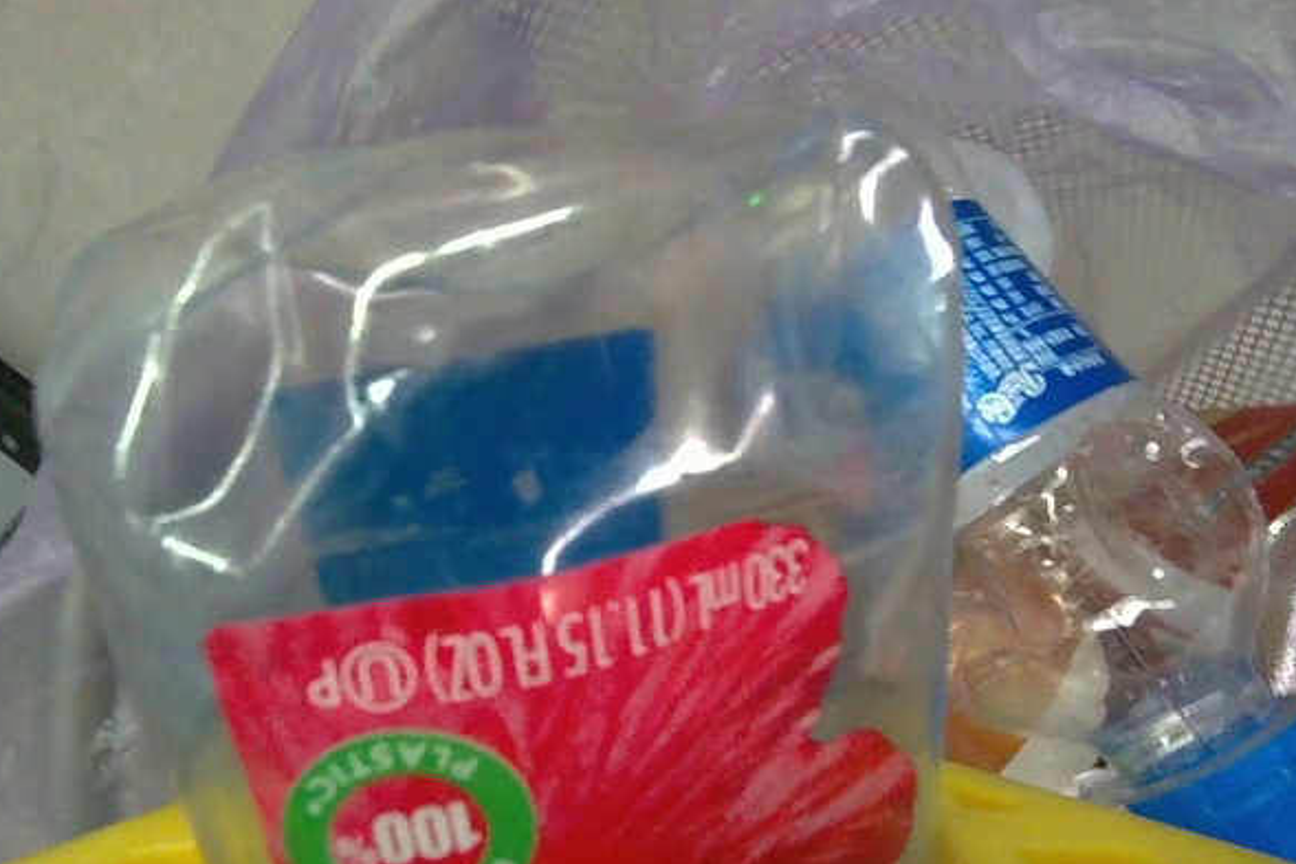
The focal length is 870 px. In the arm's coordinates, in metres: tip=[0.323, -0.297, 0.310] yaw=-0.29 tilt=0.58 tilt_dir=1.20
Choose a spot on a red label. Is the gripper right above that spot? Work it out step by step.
Red label: at (570, 603)
Spot straight below the gripper: (630, 800)
Offset right in the picture ≈ -0.007 m
Offset up in the picture ≈ 0.022 m
Picture right, in the arm's axes = (cos(yaw), sin(yaw)) = (cos(-0.29), sin(-0.29)) = (0.958, -0.286)
Picture up, in the arm's axes = (-sin(yaw), cos(yaw)) = (0.286, 0.958)
Move = offset right × picture right + offset up × picture up = -0.007 × (0.958, -0.286) + 0.022 × (0.286, 0.958) = (0.000, 0.023) m
Target = tip + move = (0.323, -0.297) + (0.000, 0.023) = (0.323, -0.274) m
Length of the move = √(0.000² + 0.023²) = 0.023 m
Lined up (within 0.02 m)? 0.023 ≥ 0.02, so no
